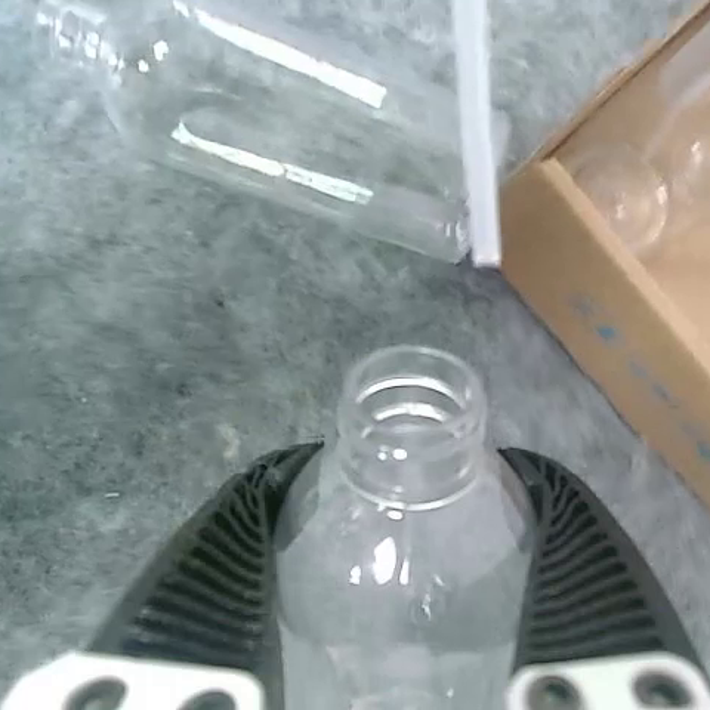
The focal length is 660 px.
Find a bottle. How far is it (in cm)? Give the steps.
Pixel: (406, 539)
Endpoints: (277, 528), (533, 528)
Apparent span = 533 - 277 = 256 px
Physical span ≈ 4.2 cm
Depth = focal length * physical span / apparent span = 660 * 4.2 / 256 = 10.8 cm
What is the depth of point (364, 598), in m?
0.107
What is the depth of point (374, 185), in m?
0.198
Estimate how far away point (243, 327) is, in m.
0.183
